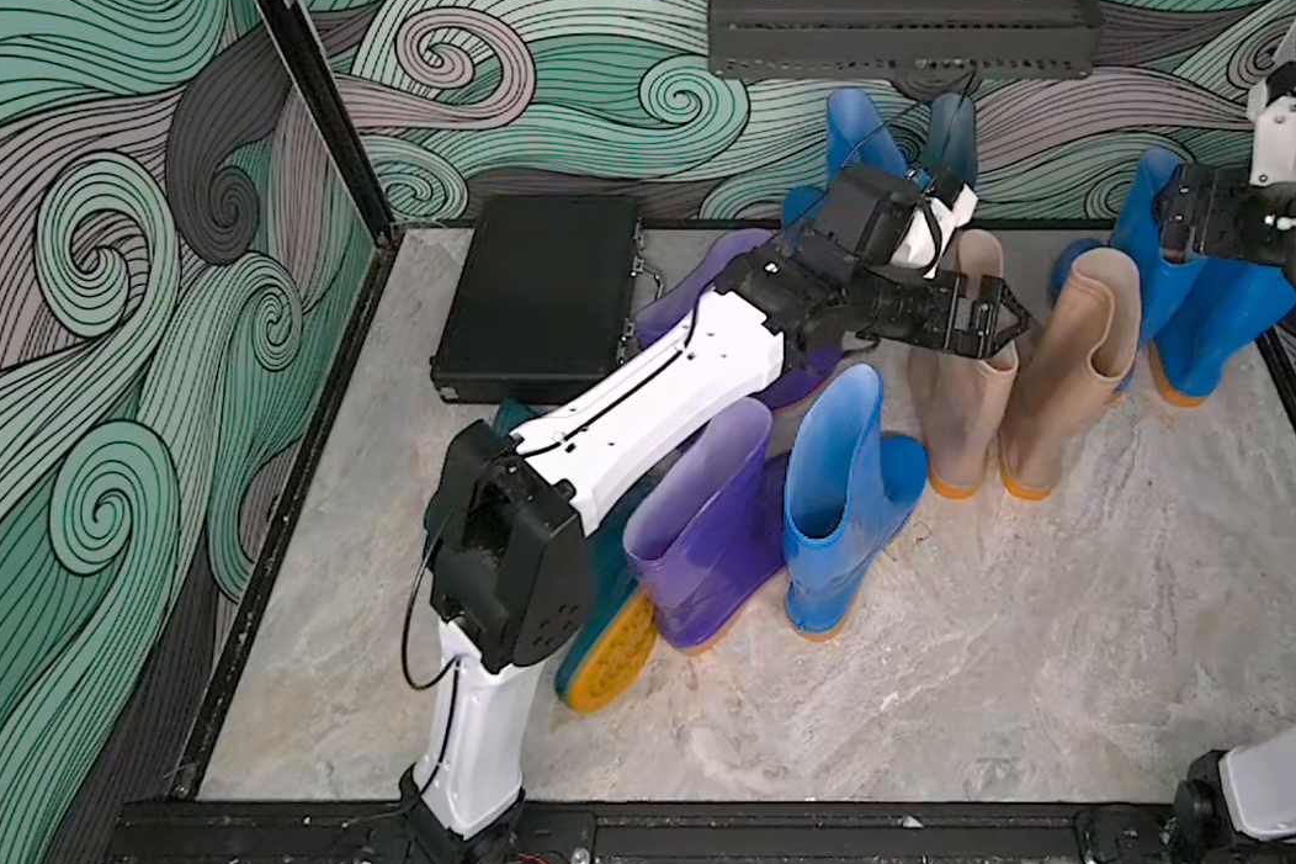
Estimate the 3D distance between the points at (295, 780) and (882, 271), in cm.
68.2
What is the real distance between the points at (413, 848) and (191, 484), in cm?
41.9
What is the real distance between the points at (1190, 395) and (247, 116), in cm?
110.5
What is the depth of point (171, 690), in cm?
84.4
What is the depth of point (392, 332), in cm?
112.0
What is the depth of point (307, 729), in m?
0.823
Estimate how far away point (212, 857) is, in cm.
76.5
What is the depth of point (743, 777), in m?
0.796
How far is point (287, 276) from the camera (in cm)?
104.9
